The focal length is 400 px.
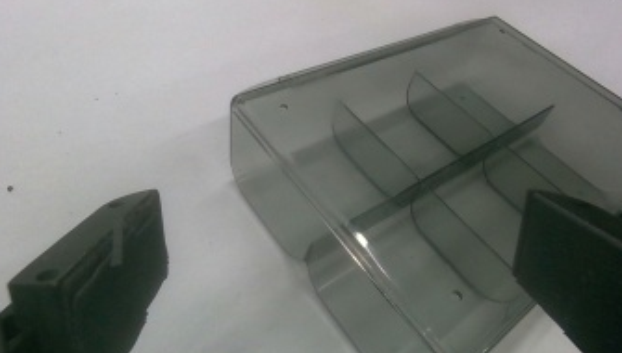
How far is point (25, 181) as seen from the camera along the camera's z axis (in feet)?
0.550

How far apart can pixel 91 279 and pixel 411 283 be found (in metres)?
0.136

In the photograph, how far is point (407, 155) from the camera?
0.729ft

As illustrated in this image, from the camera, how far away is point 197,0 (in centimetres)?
28.2

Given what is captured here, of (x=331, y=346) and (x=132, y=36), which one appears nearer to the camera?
(x=331, y=346)

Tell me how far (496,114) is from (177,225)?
0.210m

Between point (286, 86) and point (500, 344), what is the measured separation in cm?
13.8

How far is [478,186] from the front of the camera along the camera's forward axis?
8.44 inches

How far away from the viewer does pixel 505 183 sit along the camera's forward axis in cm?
21.8

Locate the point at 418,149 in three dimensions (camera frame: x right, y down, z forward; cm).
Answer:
(6.0, -1.5, 22.7)

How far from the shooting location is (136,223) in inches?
3.10

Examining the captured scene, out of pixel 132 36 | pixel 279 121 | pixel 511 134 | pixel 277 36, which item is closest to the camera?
pixel 279 121

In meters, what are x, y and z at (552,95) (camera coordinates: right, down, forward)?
(0.139, -0.046, 0.235)

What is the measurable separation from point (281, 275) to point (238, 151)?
0.179 ft

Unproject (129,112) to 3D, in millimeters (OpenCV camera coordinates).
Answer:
(-94, -33, 204)

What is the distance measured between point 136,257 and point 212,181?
111 millimetres

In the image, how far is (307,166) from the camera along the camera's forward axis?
202 mm

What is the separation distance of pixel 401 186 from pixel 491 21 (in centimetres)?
12.4

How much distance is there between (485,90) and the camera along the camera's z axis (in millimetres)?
268

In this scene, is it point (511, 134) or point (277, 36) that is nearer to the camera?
point (511, 134)

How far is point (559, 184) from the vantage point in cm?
23.0

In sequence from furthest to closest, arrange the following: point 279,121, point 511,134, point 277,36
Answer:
point 277,36 > point 511,134 > point 279,121

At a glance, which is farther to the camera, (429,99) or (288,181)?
(429,99)
